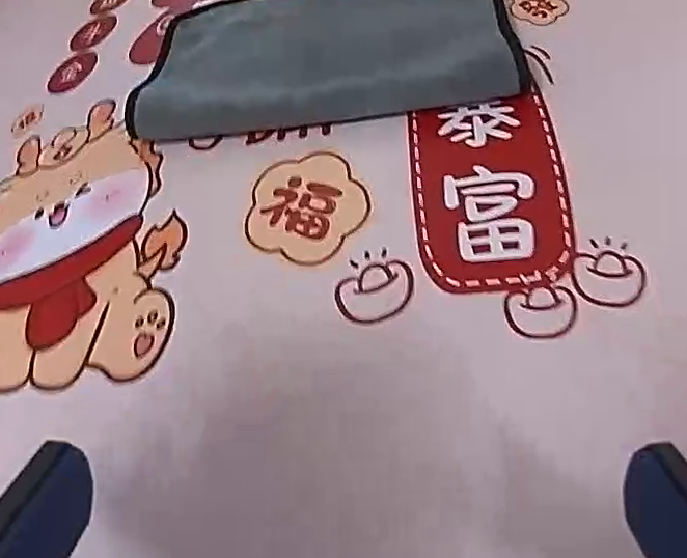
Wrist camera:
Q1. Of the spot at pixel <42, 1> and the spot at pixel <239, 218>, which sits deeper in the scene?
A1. The spot at pixel <42, 1>

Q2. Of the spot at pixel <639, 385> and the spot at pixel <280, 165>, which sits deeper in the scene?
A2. The spot at pixel <280, 165>

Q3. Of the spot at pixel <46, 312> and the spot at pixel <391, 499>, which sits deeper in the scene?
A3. The spot at pixel <46, 312>

